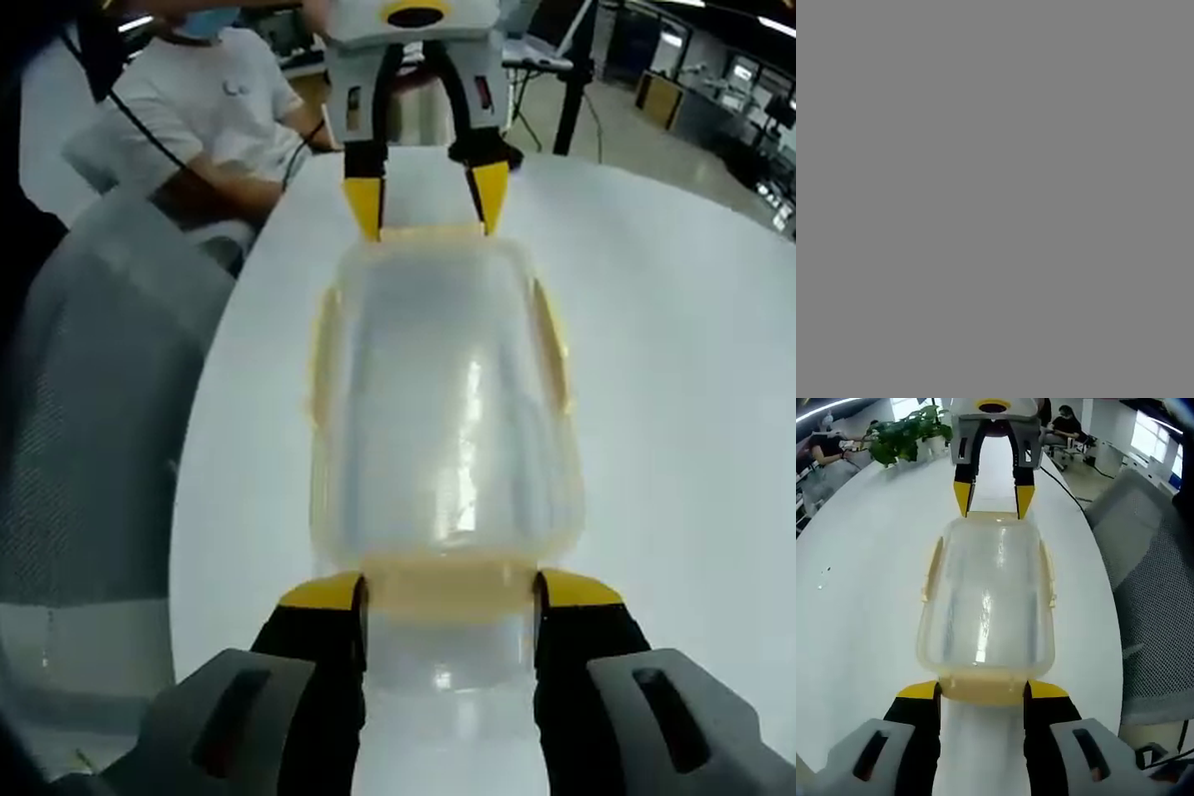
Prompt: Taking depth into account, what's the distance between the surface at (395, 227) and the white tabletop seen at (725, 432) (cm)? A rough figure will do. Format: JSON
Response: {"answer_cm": 37}

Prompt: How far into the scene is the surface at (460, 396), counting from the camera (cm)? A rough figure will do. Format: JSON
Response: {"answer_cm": 21}

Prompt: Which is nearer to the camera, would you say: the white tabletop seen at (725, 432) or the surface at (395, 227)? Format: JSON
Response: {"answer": "white tabletop seen at (725, 432)"}

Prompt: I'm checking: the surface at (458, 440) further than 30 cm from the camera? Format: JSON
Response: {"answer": false}

